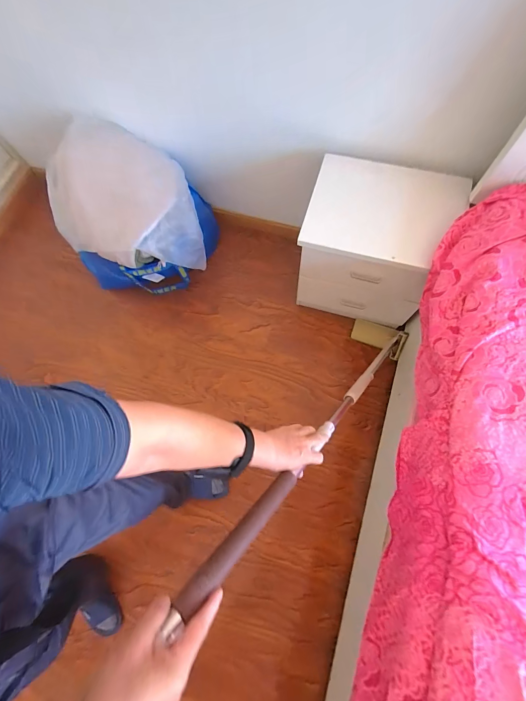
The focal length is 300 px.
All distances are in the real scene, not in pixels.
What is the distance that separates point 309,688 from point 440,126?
1.823 m

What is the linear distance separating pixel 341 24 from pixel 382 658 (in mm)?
1352

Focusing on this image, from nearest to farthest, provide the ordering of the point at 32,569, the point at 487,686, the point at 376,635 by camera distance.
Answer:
the point at 32,569, the point at 487,686, the point at 376,635

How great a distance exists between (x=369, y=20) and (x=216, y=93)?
14.89 inches

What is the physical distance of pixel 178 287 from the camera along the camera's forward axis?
4.598 ft

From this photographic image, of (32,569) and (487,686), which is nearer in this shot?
(32,569)

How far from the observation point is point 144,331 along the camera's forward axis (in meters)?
1.354

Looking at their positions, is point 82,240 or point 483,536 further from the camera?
point 82,240

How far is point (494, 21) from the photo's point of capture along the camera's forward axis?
0.692m

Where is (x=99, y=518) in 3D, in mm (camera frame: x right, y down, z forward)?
(-303, 310, 552)

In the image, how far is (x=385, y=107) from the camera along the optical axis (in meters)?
0.896

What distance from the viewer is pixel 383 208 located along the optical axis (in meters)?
1.014

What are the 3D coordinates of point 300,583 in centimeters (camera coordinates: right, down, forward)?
(12.9, 80.5, 103.0)

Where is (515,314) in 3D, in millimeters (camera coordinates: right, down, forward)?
(572, -81, 678)

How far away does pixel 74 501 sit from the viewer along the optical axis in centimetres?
49.2

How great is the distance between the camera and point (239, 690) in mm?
956

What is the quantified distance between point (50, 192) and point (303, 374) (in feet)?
3.814

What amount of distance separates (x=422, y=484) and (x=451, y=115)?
108.4 cm

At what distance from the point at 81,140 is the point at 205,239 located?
0.526m

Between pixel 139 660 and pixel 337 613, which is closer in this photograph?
pixel 139 660

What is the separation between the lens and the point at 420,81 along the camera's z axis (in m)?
0.821

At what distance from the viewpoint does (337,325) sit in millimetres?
1301

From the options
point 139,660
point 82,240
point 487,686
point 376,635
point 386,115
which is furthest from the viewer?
point 82,240
